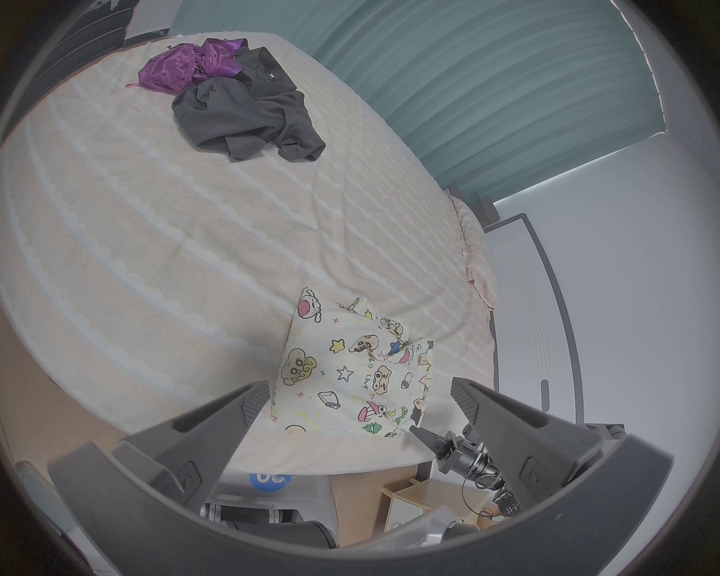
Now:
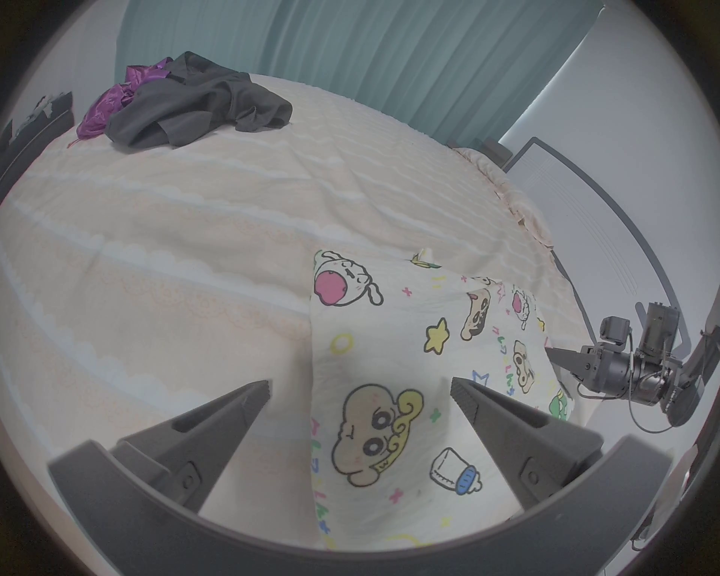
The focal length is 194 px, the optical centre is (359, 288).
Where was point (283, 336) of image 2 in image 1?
[282, 323]
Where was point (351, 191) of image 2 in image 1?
[338, 243]
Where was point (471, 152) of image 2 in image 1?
[463, 206]
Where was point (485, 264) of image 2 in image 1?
[406, 312]
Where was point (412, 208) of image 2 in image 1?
[373, 261]
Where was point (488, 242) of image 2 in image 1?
[421, 295]
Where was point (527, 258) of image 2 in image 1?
[454, 313]
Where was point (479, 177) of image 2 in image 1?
[456, 232]
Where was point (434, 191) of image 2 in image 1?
[399, 247]
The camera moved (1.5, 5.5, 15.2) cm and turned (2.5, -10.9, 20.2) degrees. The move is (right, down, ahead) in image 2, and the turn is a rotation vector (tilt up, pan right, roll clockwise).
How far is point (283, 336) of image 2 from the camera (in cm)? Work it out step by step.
In image 1: (282, 323)
Lens distortion: small
Corrected for the turn = (282, 323) rotated by (-2.5, 10.9, -20.2) degrees = (338, 347)
Shift in x = 338 − 283 = 55 px
Pixels from centre = 338 − 359 = -21 px
Depth = (focal length × move right − pixels from centre × move ahead) ÷ shift = (194 × 1.5 − (-21) × 15.2) ÷ 55 = (291 − (-319.2)) ÷ 55 = 610.2 ÷ 55 = 11.1 cm
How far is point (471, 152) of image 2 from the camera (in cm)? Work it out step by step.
In image 1: (463, 206)
Lens distortion: too large to triangulate
Estimated depth ≈ 90.7 cm
